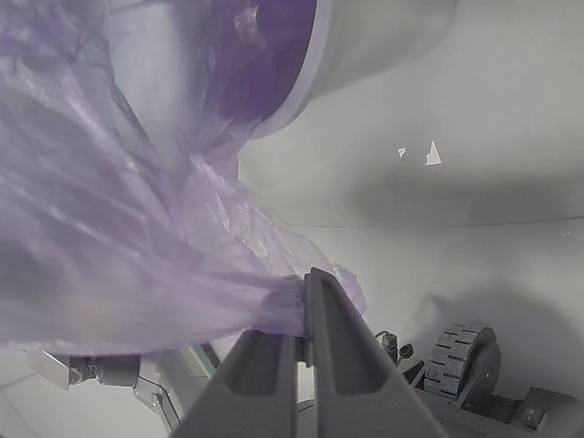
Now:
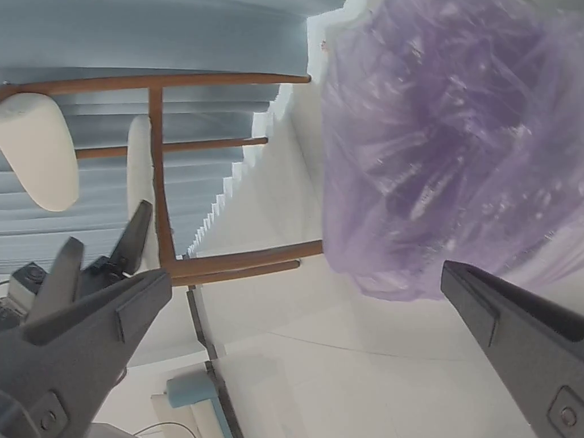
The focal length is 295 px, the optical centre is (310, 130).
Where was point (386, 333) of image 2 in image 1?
[280, 202]
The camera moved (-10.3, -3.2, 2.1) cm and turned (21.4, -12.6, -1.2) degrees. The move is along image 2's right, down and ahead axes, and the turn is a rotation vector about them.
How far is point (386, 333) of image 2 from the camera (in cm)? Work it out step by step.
Match in image 1: (280, 202)
Lens distortion: too large to triangulate
Estimated depth: about 56.0 cm
